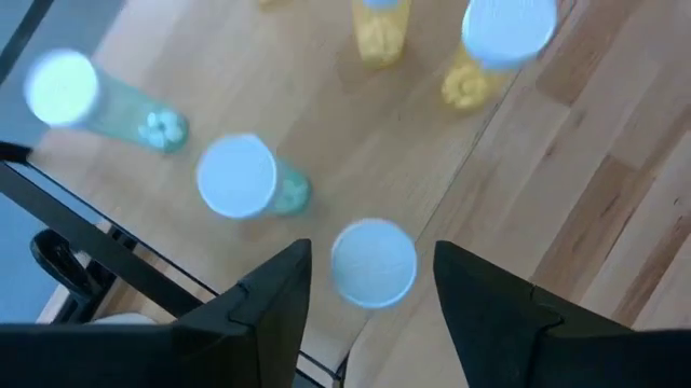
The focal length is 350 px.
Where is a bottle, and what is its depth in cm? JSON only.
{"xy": [378, 30], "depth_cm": 14.4}
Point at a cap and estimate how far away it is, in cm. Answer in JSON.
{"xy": [235, 167], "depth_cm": 11.0}
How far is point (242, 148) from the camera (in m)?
0.110
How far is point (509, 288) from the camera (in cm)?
7.3
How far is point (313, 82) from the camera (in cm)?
17.4
